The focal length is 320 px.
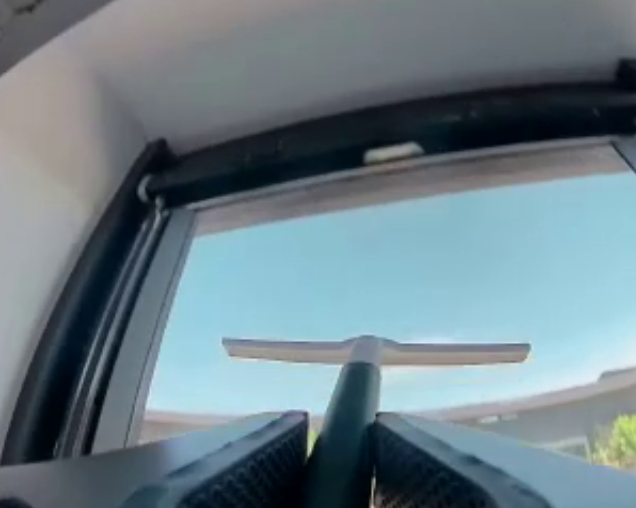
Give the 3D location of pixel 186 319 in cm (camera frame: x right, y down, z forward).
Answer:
(-19.8, 9.7, 46.8)

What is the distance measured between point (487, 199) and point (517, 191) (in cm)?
5.2

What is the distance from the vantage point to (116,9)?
39.6 centimetres

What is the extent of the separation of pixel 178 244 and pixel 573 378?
1.965 feet

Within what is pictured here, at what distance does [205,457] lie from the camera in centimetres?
6.7

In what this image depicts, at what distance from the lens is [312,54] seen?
18.24 inches

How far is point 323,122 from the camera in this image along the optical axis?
1.691ft

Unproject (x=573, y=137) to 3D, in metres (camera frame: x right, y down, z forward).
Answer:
(0.353, -0.164, 0.359)

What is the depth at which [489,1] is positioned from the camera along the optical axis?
364 millimetres

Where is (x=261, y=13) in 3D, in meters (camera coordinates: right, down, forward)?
(-0.089, -0.356, 0.415)

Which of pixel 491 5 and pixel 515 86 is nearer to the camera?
pixel 491 5

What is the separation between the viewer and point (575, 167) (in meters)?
0.42

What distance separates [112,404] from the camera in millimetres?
352

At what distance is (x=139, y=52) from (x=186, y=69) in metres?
0.09

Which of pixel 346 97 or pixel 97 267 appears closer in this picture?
pixel 97 267

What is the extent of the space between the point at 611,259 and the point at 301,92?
53.4cm

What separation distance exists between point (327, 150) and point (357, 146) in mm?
42

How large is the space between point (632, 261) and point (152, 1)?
77.6 centimetres

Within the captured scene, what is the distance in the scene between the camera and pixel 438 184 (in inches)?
19.33

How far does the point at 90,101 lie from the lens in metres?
0.47

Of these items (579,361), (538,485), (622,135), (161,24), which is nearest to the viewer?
(538,485)

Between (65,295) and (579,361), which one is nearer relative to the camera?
(579,361)

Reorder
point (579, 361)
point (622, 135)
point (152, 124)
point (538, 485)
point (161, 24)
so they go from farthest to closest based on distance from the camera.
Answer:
point (152, 124), point (161, 24), point (622, 135), point (579, 361), point (538, 485)
